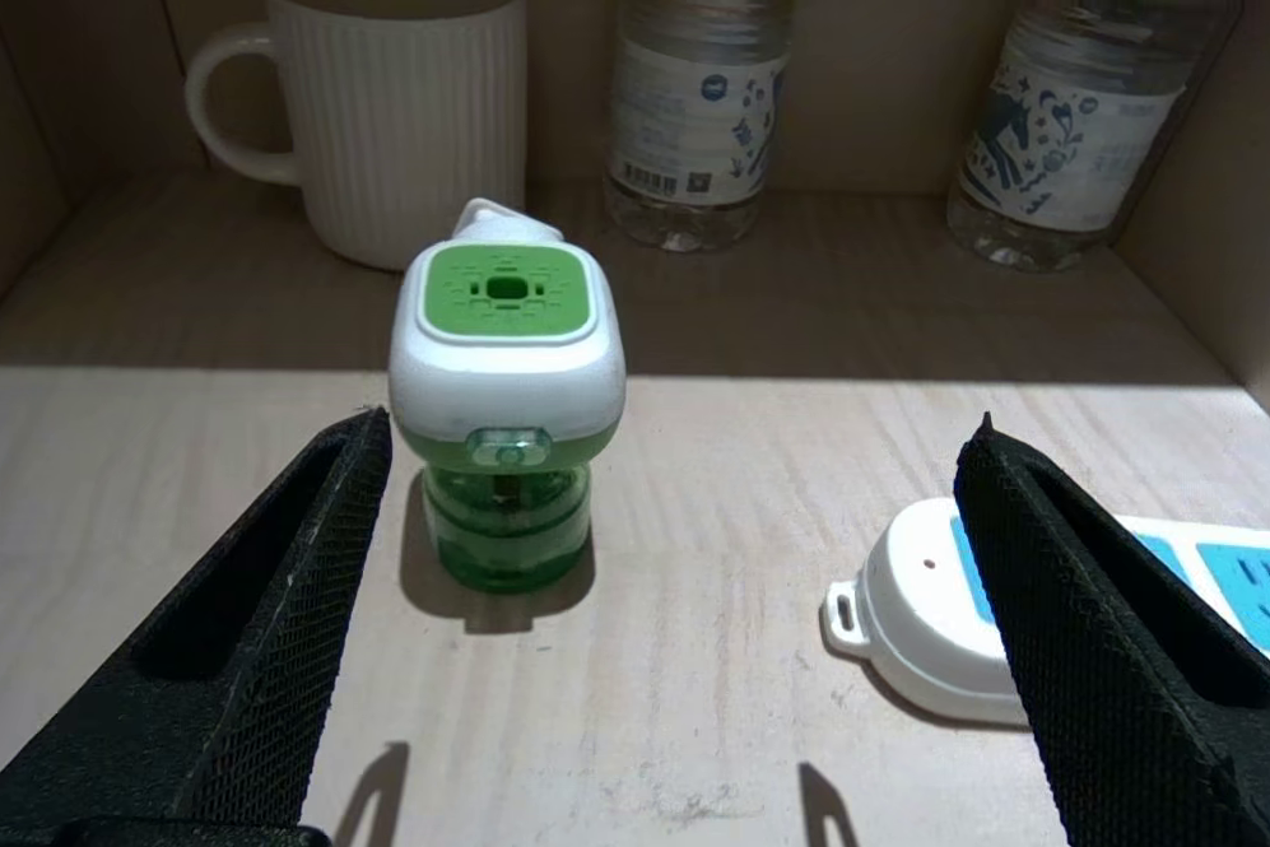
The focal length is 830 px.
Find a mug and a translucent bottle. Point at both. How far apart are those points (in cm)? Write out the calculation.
Mug: pixel (406, 87), depth ≈ 27.6 cm
Translucent bottle: pixel (701, 65), depth ≈ 29.7 cm
Difference across the image ≈ 10.2 cm
Depth difference = 29.7 − 27.6 = 2.1 cm
Straight-line distance = √(difference across the image² + depth difference²) = √(10.2² + 2.1²) = 10.4 cm
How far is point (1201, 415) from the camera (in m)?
0.296
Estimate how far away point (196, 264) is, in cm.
32.4
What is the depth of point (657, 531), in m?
0.242
